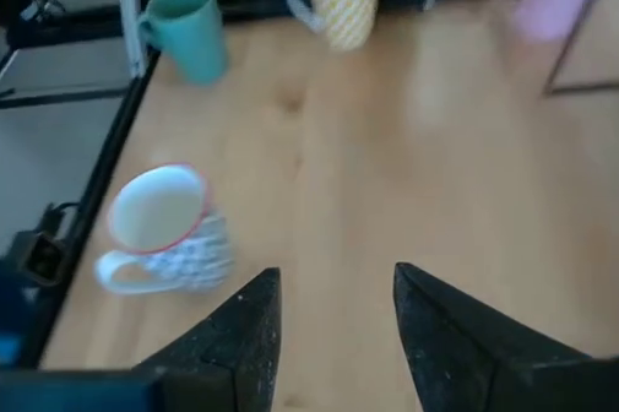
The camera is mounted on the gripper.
Does the light blue mug located at column 182, row 30 need to move down or up in the image so that it reaches the handle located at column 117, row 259?
Answer: down
Picture-wise, is the patterned mug located at column 168, row 228 up or down from the light blue mug located at column 182, row 30?
Answer: down
Looking at the gripper camera image, is the patterned mug located at column 168, row 228 narrower than 60 millimeters? Reply YES or NO.
Answer: NO
